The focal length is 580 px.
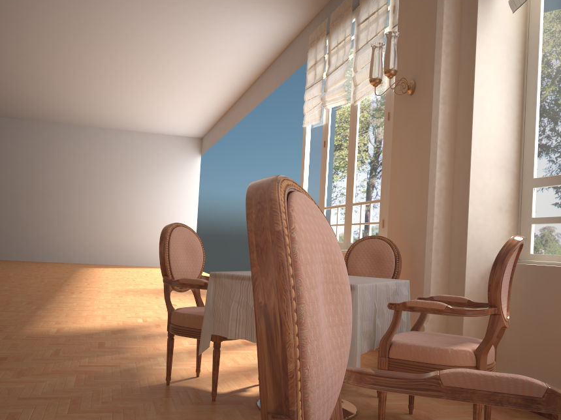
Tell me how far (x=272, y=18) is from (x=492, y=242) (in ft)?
18.5

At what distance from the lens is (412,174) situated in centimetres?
388

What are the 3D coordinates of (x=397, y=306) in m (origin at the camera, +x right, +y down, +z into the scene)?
(0.51, 0.42, 2.53)

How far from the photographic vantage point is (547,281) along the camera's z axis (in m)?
3.11

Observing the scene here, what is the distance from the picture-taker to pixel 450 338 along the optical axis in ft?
9.02

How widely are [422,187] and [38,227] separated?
1483 cm

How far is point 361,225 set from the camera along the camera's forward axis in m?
5.84

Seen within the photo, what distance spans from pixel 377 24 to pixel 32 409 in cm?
463

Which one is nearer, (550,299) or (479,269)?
(550,299)

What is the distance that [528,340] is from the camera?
3205 millimetres

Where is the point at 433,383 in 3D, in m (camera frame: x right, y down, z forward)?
(0.27, 0.31, 1.01)

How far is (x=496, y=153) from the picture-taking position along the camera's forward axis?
3573 mm

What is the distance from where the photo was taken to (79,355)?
3924mm

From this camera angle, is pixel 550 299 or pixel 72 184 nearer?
pixel 550 299

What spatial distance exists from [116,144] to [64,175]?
1731mm

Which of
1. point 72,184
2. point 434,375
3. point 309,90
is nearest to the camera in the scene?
point 434,375

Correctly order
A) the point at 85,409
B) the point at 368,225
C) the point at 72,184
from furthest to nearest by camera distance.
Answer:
the point at 72,184 → the point at 368,225 → the point at 85,409

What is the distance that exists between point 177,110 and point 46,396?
11914 mm

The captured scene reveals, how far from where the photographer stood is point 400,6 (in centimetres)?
425

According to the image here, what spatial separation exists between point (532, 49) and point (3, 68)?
10.6 m

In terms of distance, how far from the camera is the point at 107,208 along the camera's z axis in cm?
1691

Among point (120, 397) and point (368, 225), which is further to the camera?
point (368, 225)

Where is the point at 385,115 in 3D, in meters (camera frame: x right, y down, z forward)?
(0.99, -0.88, 5.48)
